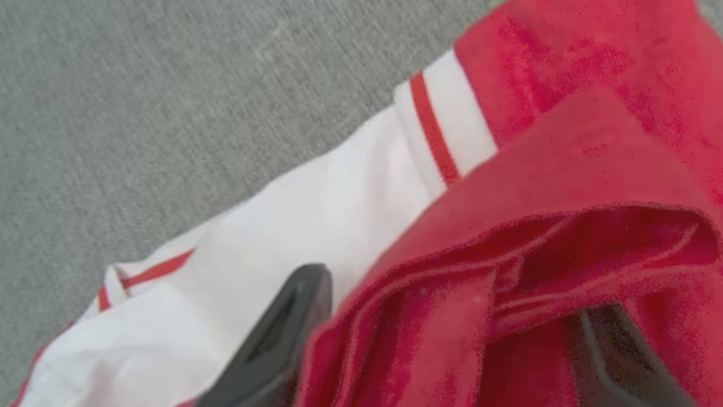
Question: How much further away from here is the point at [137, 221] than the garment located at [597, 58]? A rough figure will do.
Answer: Approximately 3 inches.

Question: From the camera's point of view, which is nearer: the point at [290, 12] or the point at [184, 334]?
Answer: The point at [184, 334].

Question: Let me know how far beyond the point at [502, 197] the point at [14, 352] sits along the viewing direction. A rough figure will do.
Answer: Approximately 4 inches.

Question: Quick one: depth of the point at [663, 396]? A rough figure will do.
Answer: Approximately 3 inches.

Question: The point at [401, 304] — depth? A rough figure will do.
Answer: Approximately 4 inches.

